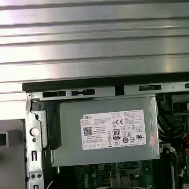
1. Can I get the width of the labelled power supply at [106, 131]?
about 3.0 in
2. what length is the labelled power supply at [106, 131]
about 4.6 in
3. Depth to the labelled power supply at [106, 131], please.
about 8.7 in
